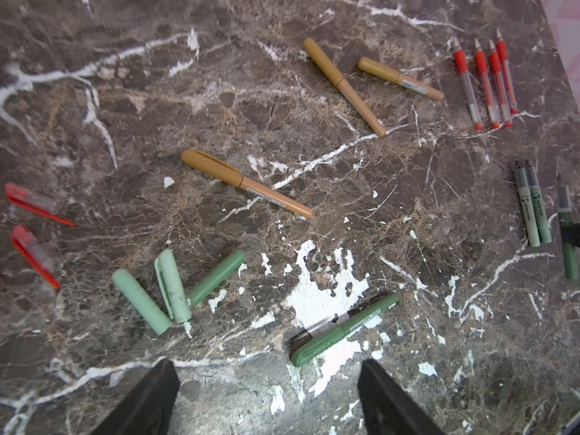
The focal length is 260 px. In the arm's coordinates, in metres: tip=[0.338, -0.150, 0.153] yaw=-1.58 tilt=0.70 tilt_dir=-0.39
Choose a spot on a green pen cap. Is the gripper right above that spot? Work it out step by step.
Green pen cap: pixel (127, 283)
Spot straight below the gripper: (213, 317)
Gap right in the picture: about -0.069 m
Gap up in the picture: about 0.029 m
Picture right, in the arm's axes = (cos(yaw), sin(yaw)) = (cos(-1.58), sin(-1.58)) = (-0.009, -1.000)
Picture up, in the arm's axes = (-sin(yaw), cos(yaw)) = (1.000, -0.009)
Move = gap right * picture right + gap up * picture up = -0.069 * (-0.009, -1.000) + 0.029 * (1.000, -0.009) = (0.030, 0.069) m
New position = tip + move = (0.338, -0.150) + (0.030, 0.069) = (0.368, -0.081) m
Length of the move = sqrt(0.030^2 + 0.069^2) = 0.075 m
Lined up (within 0.02 m)? 0.075 >= 0.02, so no
